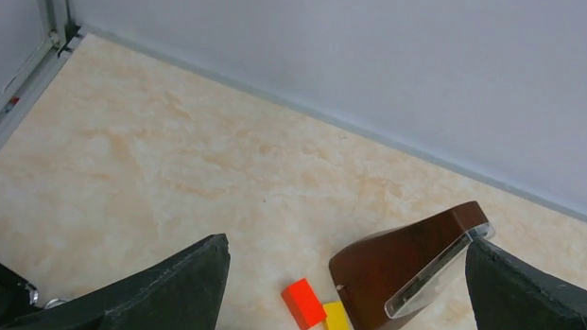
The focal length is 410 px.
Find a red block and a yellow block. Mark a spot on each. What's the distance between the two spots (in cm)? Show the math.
Red block: pixel (307, 310), depth ≈ 44.0 cm
Yellow block: pixel (337, 326), depth ≈ 45.8 cm
Gap in the image plane ≈ 4.0 cm
Depth gap = 45.8 - 44.0 = 1.8 cm
Total distance = √(gap in the image plane² + depth gap²) = √(4.0² + 1.8²) = 4.4 cm
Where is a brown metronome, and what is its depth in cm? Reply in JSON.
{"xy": [390, 277], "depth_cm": 42.0}
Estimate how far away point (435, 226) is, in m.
0.371
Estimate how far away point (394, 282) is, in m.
0.417
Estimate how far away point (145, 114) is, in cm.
50.8
